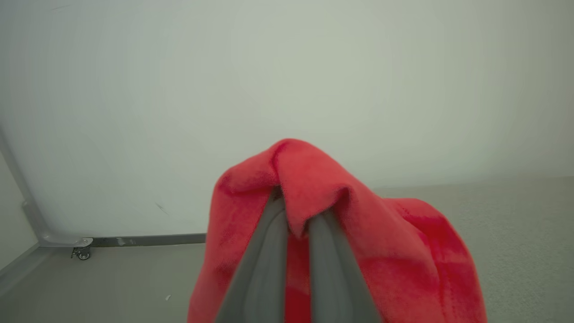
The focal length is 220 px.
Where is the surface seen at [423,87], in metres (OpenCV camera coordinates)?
(0.412, -0.216, 0.666)

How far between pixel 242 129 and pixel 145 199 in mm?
463

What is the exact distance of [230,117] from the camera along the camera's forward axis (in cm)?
70.2

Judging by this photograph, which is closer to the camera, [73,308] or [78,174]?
[73,308]

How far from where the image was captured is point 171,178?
0.779m

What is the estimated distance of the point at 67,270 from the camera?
770 millimetres

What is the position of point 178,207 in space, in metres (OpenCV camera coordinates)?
(-0.408, 0.184, 0.828)

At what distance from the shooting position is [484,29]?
588mm

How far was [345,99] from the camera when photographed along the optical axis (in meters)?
0.683

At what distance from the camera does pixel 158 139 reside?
2.375 ft

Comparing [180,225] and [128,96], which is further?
[180,225]

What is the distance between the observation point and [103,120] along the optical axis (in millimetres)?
693

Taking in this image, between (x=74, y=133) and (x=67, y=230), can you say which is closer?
(x=74, y=133)

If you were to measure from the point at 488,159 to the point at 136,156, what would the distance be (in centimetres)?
124.1

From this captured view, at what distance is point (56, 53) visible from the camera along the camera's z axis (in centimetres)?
61.2

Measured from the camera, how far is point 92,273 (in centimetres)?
75.5

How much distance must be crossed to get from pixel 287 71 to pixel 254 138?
23.3cm

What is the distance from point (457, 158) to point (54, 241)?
4.966 feet

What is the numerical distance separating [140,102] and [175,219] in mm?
443

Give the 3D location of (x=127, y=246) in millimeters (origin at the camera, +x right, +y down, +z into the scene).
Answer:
(-652, 357, 880)

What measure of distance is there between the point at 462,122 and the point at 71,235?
1492 millimetres
